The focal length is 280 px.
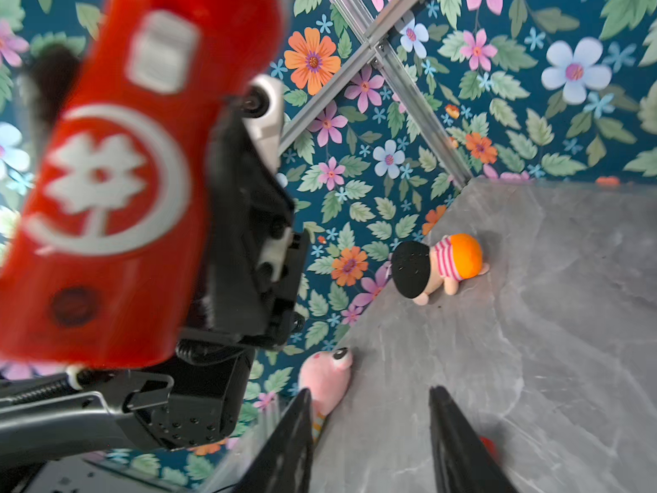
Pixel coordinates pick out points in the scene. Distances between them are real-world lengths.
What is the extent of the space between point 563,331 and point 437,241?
33.1 cm

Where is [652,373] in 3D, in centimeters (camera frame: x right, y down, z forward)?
(32.4, 12.0, 24.5)

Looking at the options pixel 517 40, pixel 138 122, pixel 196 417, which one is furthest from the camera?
pixel 517 40

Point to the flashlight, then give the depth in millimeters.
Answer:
(114, 191), 71 millimeters

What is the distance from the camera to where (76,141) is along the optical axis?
0.070 metres

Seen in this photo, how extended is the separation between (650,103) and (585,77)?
0.077m

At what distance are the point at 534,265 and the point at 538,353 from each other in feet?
0.451

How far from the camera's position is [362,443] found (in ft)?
1.517

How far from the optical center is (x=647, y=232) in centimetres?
31.6

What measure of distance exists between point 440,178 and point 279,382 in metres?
0.646

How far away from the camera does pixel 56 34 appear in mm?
497

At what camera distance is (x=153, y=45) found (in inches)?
2.95

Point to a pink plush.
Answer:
(325, 379)

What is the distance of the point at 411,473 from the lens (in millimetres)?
375

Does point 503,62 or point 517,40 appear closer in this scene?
point 517,40

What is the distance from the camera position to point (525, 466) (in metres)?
0.284

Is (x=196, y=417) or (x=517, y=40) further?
(x=517, y=40)

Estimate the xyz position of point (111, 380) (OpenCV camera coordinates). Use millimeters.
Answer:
(-152, 89, 223)

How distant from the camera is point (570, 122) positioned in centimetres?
38.4
